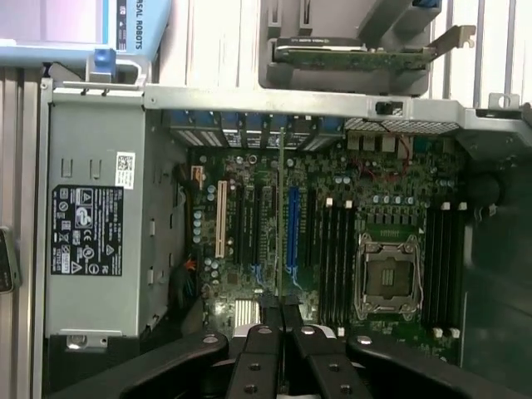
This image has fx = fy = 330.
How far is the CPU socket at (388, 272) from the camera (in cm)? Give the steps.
True span ≈ 8.2 cm
Edges: (388, 243), (388, 312)
Span in the image = 312 - 243 = 69 px
Distance = focal length * true span / span in the image = 330 * 8.2 / 69 = 39.2 cm
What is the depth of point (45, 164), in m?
0.23
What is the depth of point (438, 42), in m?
0.31
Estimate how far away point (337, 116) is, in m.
0.23
